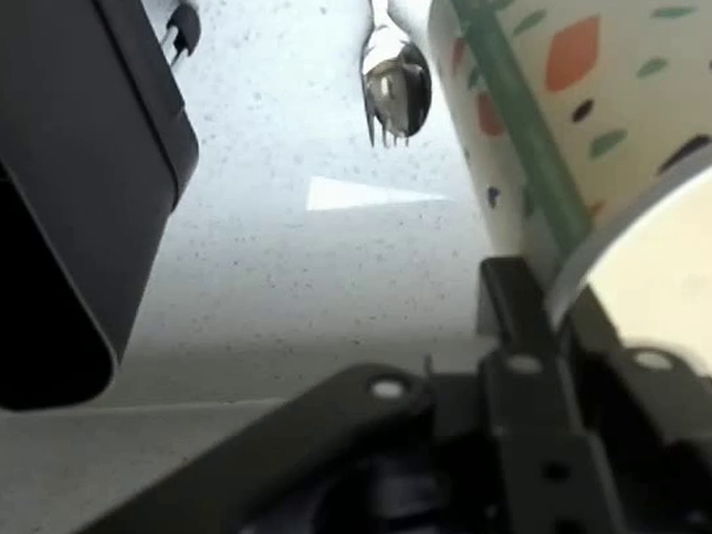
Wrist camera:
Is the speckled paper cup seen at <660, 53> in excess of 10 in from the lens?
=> No.
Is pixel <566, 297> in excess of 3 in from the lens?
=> Yes.
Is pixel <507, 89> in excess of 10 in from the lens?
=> No.
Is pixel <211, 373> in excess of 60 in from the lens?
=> No.
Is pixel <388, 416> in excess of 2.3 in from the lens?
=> Yes.
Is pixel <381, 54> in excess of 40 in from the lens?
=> No.
